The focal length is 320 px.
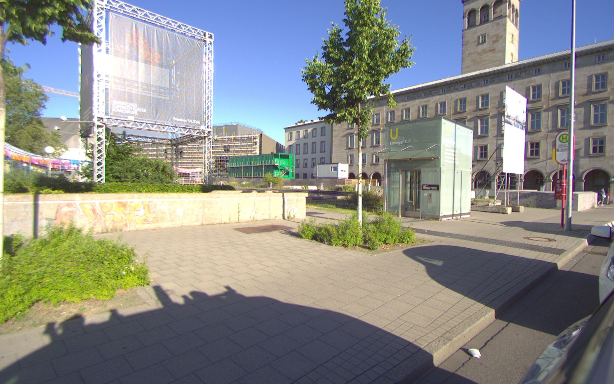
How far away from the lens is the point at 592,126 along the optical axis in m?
43.0

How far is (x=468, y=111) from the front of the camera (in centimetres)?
5491

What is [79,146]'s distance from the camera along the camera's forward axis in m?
16.9

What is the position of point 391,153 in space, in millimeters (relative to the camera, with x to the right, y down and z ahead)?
(4035, -1538, 14407)

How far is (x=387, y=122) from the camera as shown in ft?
49.6

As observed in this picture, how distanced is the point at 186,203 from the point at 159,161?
22.4 feet

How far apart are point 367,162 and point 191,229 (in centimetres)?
6513

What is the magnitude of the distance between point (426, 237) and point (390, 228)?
62.9 inches

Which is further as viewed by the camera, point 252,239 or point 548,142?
point 548,142

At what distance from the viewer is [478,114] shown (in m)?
53.7

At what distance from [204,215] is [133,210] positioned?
6.42ft

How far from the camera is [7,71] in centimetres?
385

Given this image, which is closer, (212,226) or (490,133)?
(212,226)

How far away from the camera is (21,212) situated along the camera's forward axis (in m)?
6.77

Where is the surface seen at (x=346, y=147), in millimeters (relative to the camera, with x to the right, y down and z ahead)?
(10280, -9402, 75425)

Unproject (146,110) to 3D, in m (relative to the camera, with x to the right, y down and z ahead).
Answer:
(-7.13, -3.41, 14.45)

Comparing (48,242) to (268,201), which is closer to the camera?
(48,242)

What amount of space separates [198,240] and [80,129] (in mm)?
13740

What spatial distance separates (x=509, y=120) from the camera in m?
17.6

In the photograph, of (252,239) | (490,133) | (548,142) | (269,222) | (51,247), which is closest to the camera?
(51,247)

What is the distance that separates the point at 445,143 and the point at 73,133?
18.4 metres

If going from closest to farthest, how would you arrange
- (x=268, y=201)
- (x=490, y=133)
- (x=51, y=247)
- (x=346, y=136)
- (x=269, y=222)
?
1. (x=51, y=247)
2. (x=269, y=222)
3. (x=268, y=201)
4. (x=490, y=133)
5. (x=346, y=136)

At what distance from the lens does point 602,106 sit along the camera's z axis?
46675 mm
